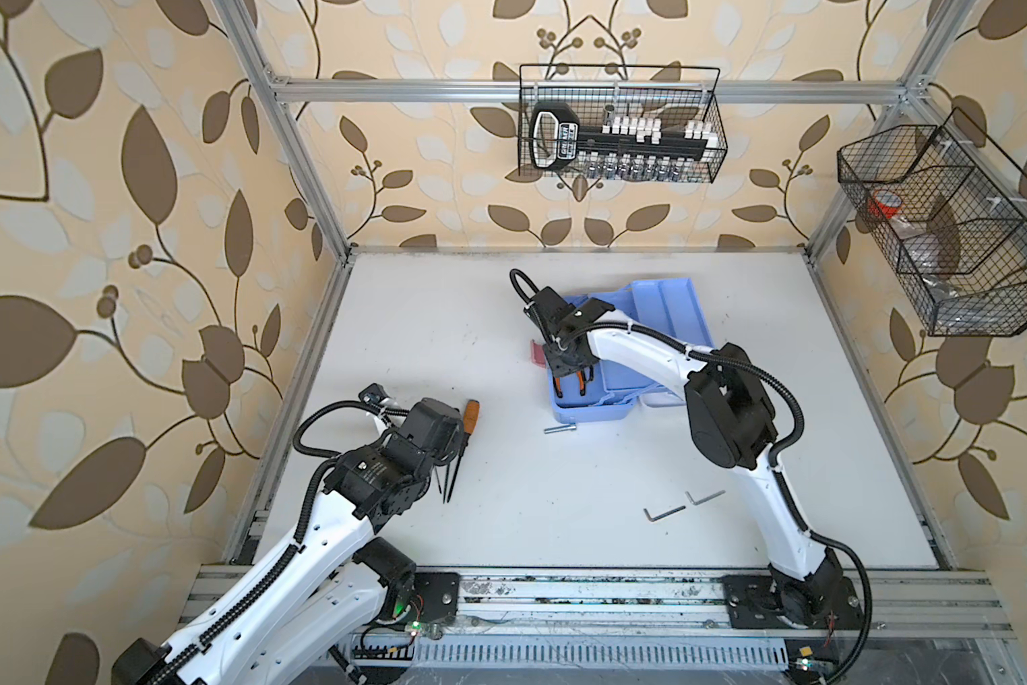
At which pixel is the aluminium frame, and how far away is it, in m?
(341, 236), 1.230 m
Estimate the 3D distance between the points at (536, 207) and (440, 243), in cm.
27.2
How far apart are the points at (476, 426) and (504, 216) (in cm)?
50.6
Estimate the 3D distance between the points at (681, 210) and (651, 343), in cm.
62.6
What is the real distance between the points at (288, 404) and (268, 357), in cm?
11.4
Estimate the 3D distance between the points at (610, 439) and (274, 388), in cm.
67.3
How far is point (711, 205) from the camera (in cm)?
117.3
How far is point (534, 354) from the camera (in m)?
0.961
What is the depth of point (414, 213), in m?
1.180
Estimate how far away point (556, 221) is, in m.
1.202
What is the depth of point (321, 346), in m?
1.080
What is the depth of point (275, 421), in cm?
99.8
